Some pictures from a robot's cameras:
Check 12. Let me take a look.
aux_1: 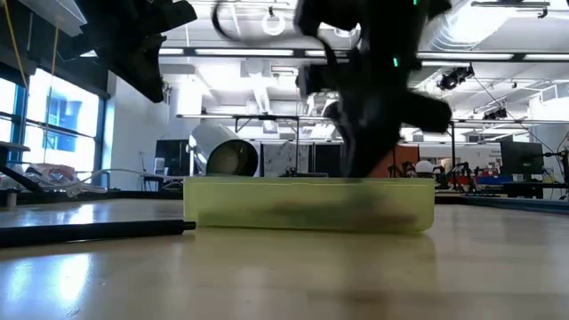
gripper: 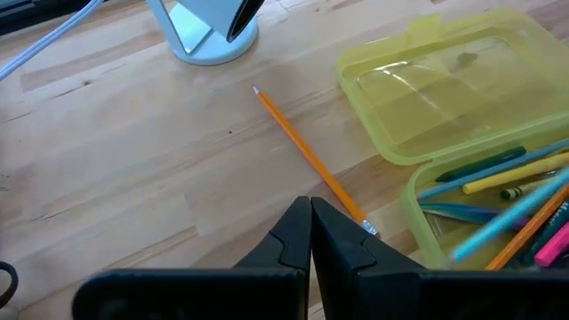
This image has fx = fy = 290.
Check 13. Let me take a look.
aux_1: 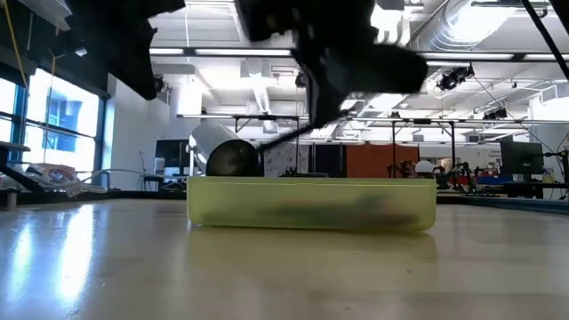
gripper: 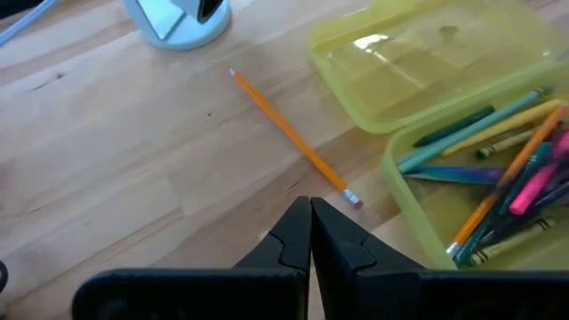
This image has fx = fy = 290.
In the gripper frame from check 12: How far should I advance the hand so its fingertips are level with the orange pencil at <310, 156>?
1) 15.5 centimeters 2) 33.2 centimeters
1)
